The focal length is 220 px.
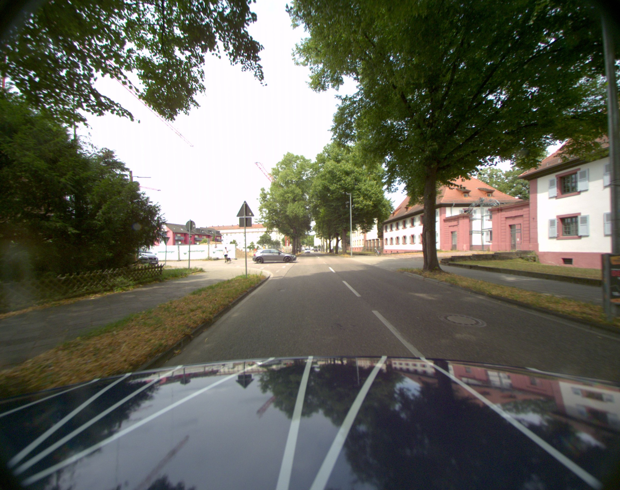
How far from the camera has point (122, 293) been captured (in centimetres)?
719

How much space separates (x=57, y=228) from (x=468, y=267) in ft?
57.3

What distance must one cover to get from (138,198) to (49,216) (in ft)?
8.01

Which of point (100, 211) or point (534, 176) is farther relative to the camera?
point (534, 176)

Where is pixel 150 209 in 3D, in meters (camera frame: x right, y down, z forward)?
(-6.55, -1.55, 8.88)

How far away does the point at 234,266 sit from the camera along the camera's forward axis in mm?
19947

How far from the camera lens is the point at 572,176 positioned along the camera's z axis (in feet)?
50.1

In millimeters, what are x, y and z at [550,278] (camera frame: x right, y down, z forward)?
(9069, 1157, 8233)

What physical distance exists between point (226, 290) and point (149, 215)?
463 cm

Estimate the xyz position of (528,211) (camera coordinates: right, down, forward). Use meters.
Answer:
(18.19, -2.98, 18.20)

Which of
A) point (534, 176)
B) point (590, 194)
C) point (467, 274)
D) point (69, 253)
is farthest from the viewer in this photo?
point (534, 176)

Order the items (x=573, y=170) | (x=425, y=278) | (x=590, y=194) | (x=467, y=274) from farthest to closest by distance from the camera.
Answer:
(x=573, y=170) → (x=590, y=194) → (x=467, y=274) → (x=425, y=278)

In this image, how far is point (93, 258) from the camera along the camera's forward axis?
738cm

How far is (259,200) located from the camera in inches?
1497

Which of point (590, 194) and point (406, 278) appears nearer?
point (406, 278)

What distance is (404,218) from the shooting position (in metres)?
41.3

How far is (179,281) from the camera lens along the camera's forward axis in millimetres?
10201

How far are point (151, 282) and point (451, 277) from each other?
39.8 ft

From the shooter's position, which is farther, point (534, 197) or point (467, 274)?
point (534, 197)

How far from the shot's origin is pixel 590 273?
965 centimetres

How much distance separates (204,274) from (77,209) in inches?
252

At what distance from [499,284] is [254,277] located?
386 inches

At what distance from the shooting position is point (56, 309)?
5354 mm
